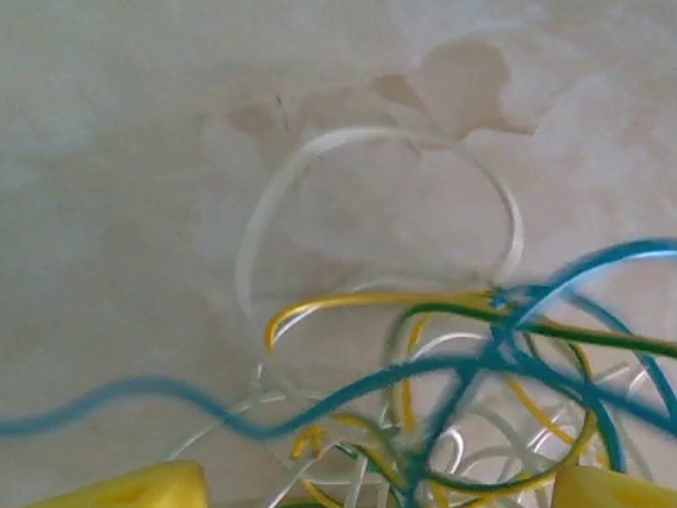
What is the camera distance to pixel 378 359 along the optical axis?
0.151 m

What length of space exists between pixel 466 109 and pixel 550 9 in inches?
1.69

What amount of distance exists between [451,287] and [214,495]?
7.0cm

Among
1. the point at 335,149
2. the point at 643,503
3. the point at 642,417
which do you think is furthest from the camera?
the point at 642,417

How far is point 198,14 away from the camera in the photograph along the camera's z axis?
0.478 ft

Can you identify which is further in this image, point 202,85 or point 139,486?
point 202,85

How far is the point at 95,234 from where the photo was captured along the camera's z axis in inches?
5.26

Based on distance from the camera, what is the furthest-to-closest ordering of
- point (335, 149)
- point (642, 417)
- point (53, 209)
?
point (642, 417) > point (335, 149) > point (53, 209)

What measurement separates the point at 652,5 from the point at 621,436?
0.415 feet

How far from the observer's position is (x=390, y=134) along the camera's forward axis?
15.9 centimetres

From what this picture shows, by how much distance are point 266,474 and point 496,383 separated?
5.9cm

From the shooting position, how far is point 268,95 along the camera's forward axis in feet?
0.489

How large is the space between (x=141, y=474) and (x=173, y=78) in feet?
0.281

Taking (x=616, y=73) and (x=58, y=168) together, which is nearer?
(x=58, y=168)

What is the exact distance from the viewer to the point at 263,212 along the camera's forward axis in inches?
5.74

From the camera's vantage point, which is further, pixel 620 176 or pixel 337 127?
pixel 620 176

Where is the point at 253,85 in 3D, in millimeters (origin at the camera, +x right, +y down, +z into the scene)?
(-19, -37, 148)

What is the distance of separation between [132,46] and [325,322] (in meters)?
0.071

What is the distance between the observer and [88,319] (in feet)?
0.431

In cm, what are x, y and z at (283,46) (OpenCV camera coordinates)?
(-1.2, -4.7, 15.2)

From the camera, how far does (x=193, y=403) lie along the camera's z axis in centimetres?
13.6

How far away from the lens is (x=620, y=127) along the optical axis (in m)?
0.184

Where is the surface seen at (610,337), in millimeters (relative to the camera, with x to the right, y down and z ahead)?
(73, 22, 174)
